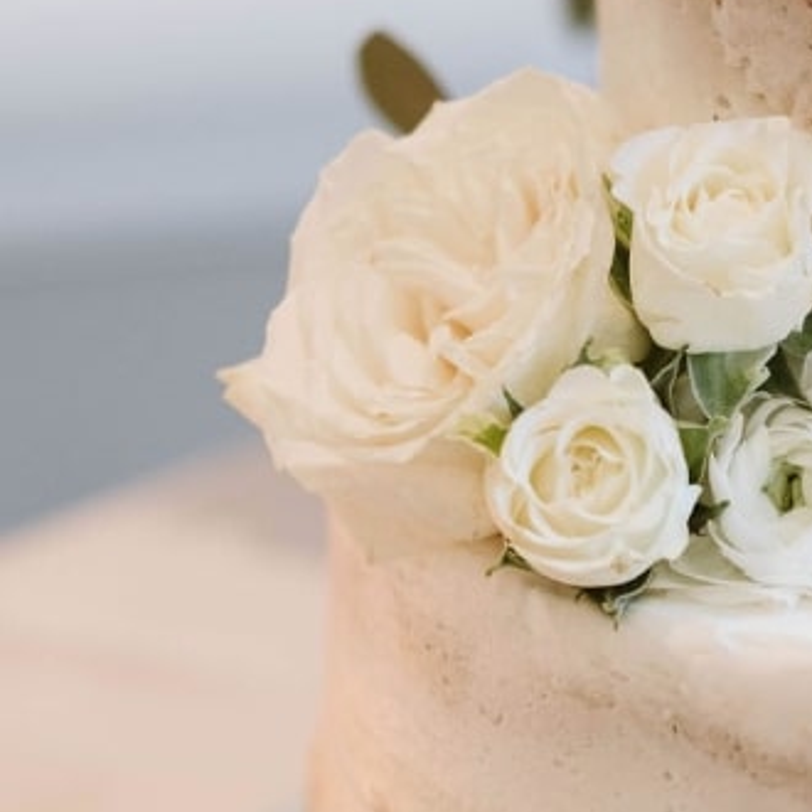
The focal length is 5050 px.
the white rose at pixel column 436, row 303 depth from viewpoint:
0.92 m
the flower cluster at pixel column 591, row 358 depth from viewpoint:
0.92 m
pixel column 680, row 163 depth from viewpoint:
0.91 m
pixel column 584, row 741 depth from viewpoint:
0.93 m
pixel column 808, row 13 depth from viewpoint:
0.92 m
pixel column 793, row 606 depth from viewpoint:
0.91 m
